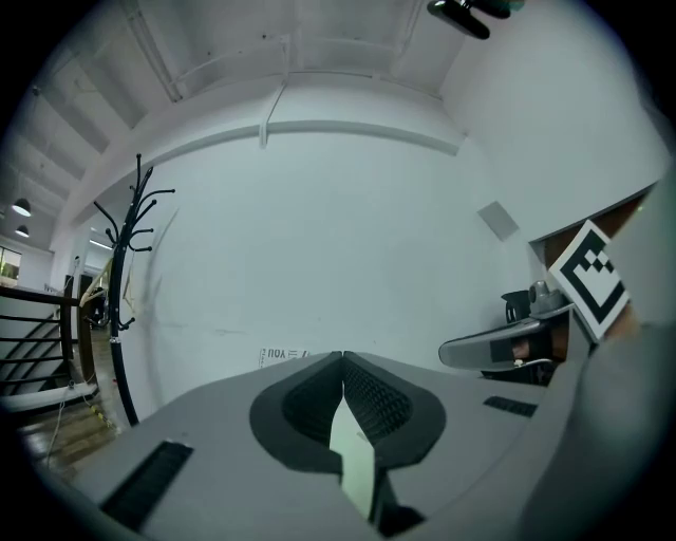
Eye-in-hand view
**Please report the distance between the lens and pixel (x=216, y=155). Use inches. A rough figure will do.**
27 inches.

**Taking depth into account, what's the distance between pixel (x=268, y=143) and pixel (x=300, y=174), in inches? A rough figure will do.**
14 inches.

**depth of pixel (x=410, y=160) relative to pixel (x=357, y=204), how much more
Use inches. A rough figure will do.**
4 inches.

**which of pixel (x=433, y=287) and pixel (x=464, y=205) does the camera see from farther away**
Pixel (x=464, y=205).

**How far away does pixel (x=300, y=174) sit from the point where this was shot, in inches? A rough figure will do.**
27 inches.

